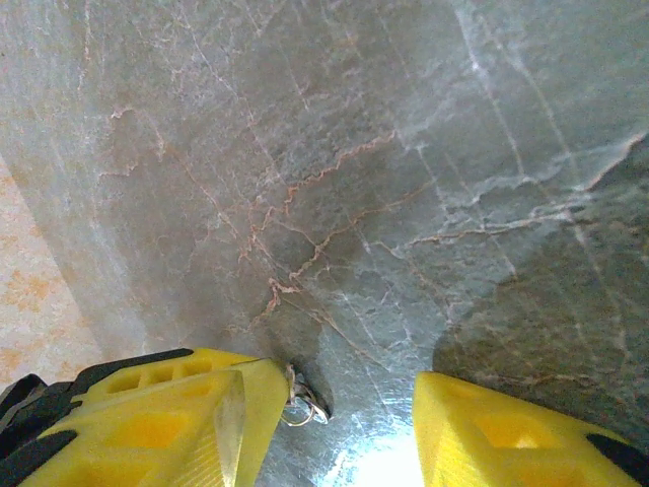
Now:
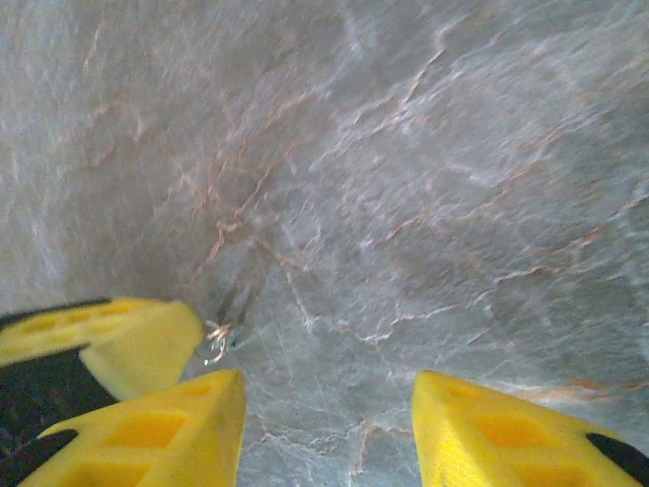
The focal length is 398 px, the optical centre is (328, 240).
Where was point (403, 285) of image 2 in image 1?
hidden
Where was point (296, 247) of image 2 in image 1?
[376, 342]
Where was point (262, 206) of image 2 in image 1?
[324, 279]
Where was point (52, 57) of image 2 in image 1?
[53, 39]
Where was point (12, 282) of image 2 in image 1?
[89, 265]
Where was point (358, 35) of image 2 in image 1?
[485, 44]
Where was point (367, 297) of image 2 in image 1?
hidden
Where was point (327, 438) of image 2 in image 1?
out of view
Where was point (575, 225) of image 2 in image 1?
out of view
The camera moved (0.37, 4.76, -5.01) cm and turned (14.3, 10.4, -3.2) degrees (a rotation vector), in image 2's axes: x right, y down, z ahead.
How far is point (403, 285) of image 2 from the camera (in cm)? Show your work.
Match in image 1: hidden, so can't triangulate
Depth by eye ≈ 12.0 cm
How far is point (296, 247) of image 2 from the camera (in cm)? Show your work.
Match in image 1: (376, 342)
Lens distortion: small
Without the rotation = (376, 342) rotated by (-14.3, -10.4, 3.2) degrees = (295, 458)
Parallax in y = 458 - 247 = 211 px
Pixels from centre = 458 - 240 = 218 px
Depth = (focal length × move down - pixels from centre × move ahead) / parallax = (398 × 4.76 - 218 × (-5.01)) / 211 = (1894.48 - (-1092.18)) / 211 = 2986.66 / 211 = 14.2 cm
